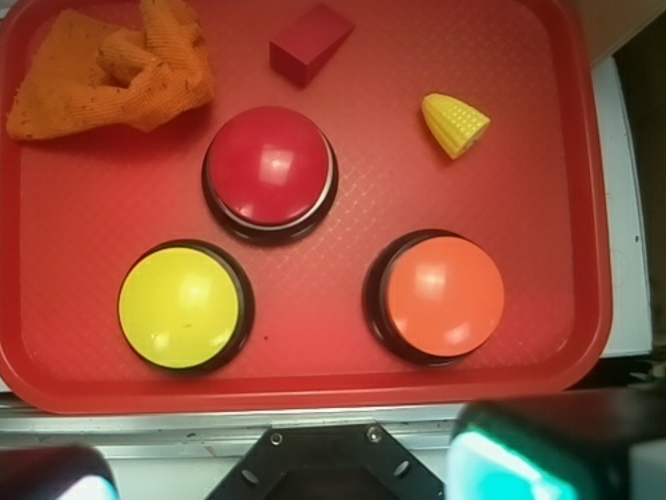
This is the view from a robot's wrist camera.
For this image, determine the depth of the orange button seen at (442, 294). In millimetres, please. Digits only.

251

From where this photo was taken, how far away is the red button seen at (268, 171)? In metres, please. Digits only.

0.25

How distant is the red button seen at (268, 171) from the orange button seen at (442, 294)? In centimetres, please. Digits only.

12

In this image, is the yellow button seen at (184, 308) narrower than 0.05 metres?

no

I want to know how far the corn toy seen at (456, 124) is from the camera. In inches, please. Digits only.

10

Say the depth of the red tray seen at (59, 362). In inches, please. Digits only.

11

